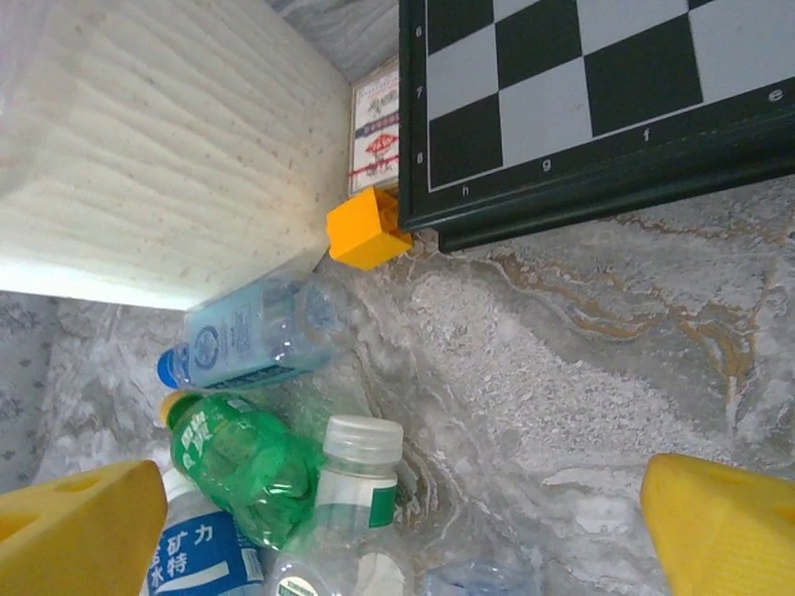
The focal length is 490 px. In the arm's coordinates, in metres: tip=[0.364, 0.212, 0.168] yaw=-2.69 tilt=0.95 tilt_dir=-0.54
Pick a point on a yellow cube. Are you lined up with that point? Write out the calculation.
Yellow cube: pixel (368, 227)
Going straight down, the gripper lands at: (617, 462)
Offset right in the picture ≈ -0.106 m
Offset up in the picture ≈ 0.129 m
Picture right, in the arm's axes = (cos(yaw), sin(yaw)) = (cos(-2.69), sin(-2.69)) = (-0.900, -0.436)
Picture up, in the arm's axes = (-sin(yaw), cos(yaw)) = (0.436, -0.900)
Move = offset right × picture right + offset up × picture up = -0.106 × (-0.900, -0.436) + 0.129 × (0.436, -0.900) = (0.152, -0.070) m
Goal = tip + move = (0.364, 0.212) + (0.152, -0.070) = (0.516, 0.142) m
Distance to move = √(0.152² + (-0.070)²) = 0.167 m
Lined up (within 0.02 m)? 0.167 ≥ 0.02, so no
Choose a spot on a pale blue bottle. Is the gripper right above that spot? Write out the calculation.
Pale blue bottle: pixel (255, 329)
Going straight down, the gripper lands at: (617, 462)
Offset right in the picture ≈ -0.169 m
Offset up in the picture ≈ 0.075 m
Picture right, in the arm's axes = (cos(yaw), sin(yaw)) = (cos(-2.69), sin(-2.69)) = (-0.900, -0.436)
Picture up, in the arm's axes = (-sin(yaw), cos(yaw)) = (0.436, -0.900)
Move = offset right × picture right + offset up × picture up = -0.169 × (-0.900, -0.436) + 0.075 × (0.436, -0.900) = (0.185, 0.006) m
Goal = tip + move = (0.364, 0.212) + (0.185, 0.006) = (0.549, 0.218) m
Distance to move = √(0.185² + 0.006²) = 0.185 m
Lined up (within 0.02 m)? 0.185 ≥ 0.02, so no
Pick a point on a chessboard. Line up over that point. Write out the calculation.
Chessboard: pixel (596, 87)
Going straight down, the gripper lands at: (617, 462)
Offset right in the picture ≈ 0.026 m (measured parallel to the ground, though from here the point appears left of the landing spot)
Offset up in the picture ≈ 0.148 m
Picture right, in the arm's axes = (cos(yaw), sin(yaw)) = (cos(-2.69), sin(-2.69)) = (-0.900, -0.436)
Picture up, in the arm's axes = (-sin(yaw), cos(yaw)) = (0.436, -0.900)
Move = offset right × picture right + offset up × picture up = 0.026 × (-0.900, -0.436) + 0.148 × (0.436, -0.900) = (0.041, -0.145) m
Goal = tip + move = (0.364, 0.212) + (0.041, -0.145) = (0.405, 0.067) m
Distance to move = √(0.041² + (-0.145)²) = 0.151 m
Already lined up (within 0.02 m)? 0.151 ≥ 0.02, so no
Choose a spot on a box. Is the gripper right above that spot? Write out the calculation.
Box: pixel (377, 129)
Going straight down, the gripper lands at: (617, 462)
Offset right in the picture ≈ -0.108 m
Offset up in the picture ≈ 0.202 m
Picture right, in the arm's axes = (cos(yaw), sin(yaw)) = (cos(-2.69), sin(-2.69)) = (-0.900, -0.436)
Picture up, in the arm's axes = (-sin(yaw), cos(yaw)) = (0.436, -0.900)
Move = offset right × picture right + offset up × picture up = -0.108 × (-0.900, -0.436) + 0.202 × (0.436, -0.900) = (0.185, -0.135) m
Goal = tip + move = (0.364, 0.212) + (0.185, -0.135) = (0.549, 0.077) m
Distance to move = √(0.185² + (-0.135)²) = 0.229 m
Lined up (within 0.02 m)? 0.229 ≥ 0.02, so no
